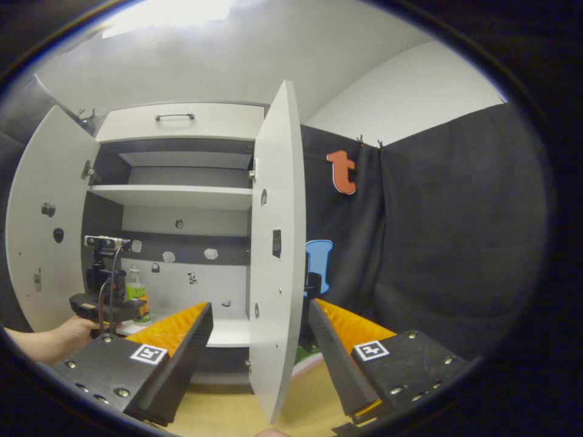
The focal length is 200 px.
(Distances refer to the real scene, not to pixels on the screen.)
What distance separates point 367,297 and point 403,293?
23.7 cm

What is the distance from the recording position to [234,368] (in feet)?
1.642

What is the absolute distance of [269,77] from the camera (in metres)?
1.616

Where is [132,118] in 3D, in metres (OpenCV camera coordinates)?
(-0.449, -0.351, 0.357)

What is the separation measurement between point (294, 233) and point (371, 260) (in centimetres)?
102.2

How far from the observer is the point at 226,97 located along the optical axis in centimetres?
185.6

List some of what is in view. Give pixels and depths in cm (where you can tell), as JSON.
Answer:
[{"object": "handle", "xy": [174, 116], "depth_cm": 41.1}, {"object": "wooden tabletop", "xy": [233, 413]}, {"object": "bottle", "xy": [136, 292], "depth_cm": 37.1}]

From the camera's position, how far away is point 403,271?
955mm

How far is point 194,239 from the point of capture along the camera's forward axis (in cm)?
63.4

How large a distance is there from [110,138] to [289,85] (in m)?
0.506

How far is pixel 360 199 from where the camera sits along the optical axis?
42.27 inches

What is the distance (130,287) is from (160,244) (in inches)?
9.64

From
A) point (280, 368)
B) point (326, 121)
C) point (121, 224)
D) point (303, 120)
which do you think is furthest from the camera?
point (303, 120)

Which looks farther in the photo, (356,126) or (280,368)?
(356,126)

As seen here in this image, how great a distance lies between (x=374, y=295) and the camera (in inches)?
42.41

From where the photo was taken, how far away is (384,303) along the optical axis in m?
1.001

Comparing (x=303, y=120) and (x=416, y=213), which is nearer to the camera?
(x=416, y=213)

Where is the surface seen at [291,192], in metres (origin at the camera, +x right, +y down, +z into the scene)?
(0.001, -0.034, 0.222)
